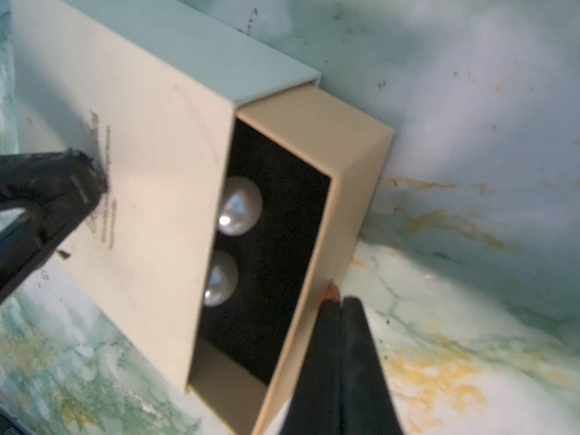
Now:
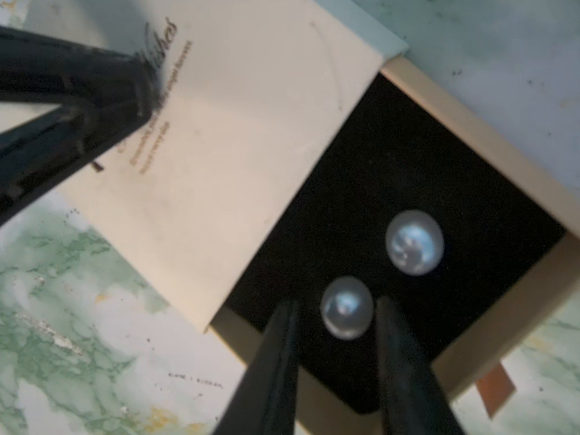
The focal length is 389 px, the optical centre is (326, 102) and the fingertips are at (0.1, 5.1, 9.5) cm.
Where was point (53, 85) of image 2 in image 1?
out of view
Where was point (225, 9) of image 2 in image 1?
[123, 90]
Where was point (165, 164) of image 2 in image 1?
[122, 238]
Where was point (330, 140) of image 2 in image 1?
[220, 192]
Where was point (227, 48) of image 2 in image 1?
[132, 124]
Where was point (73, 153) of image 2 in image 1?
[32, 248]
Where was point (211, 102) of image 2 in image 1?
[136, 175]
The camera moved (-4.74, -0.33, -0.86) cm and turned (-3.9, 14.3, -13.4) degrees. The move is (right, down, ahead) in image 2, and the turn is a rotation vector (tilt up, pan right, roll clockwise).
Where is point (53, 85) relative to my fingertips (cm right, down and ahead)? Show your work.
In image 1: out of view, so can't triangulate
Depth ≈ 8.3 cm
Right of the camera = (x − centre x) × depth / focal length = (53 − 326) × 8.3 / 389 = -5.8 cm
Down from the camera = (y − centre y) × depth / focal length = (85 − 102) × 8.3 / 389 = -0.4 cm
Offset = (right, down, depth) − fingertips = (-5.8, -0.4, 8.3) − (0.1, 5.1, 9.5) = (-5.9, -5.5, -1.2) cm
Between the fingers? no
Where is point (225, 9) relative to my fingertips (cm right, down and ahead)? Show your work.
In image 1: (123, 90)
Lens distortion: small
With the camera's turn undone = (123, 90) rotated by (3.9, -14.3, 13.4) degrees = (-10, -10)
Parallax in x = -10 − 225 = -235 px
Pixels from centre = -10 − 326 = -336 px
Depth = (focal length × move right − pixels from centre × move ahead) / parallax = (389 × (-4.74) − (-336) × (-0.86)) / (-235) = (-1843.86 − 288.96) / (-235) = -2132.82 / (-235) = 9.1 cm
Right of the camera ≈ -2.4 cm
Down from the camera ≈ -2.0 cm
Offset = (right, down, depth) − fingertips = (-2.4, -2.0, 9.1) − (0.1, 5.1, 9.5) = (-2.5, -7.1, -0.4) cm
Between the fingers? no
